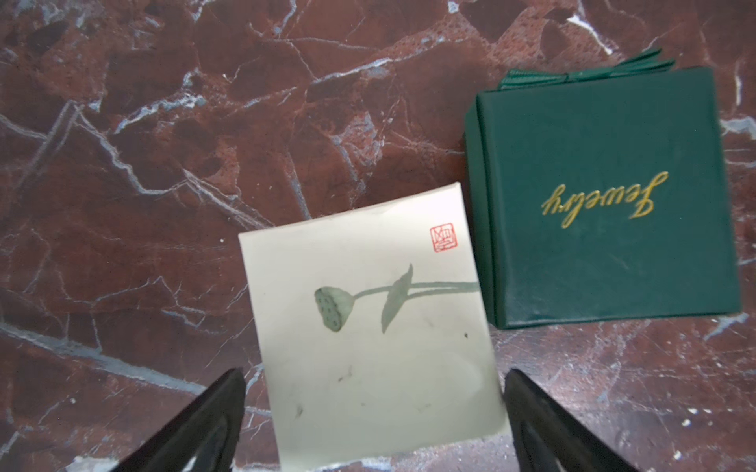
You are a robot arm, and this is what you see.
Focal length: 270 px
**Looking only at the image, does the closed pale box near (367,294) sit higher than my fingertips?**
yes

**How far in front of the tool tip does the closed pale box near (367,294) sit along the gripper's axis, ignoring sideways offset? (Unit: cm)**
1.4 centimeters

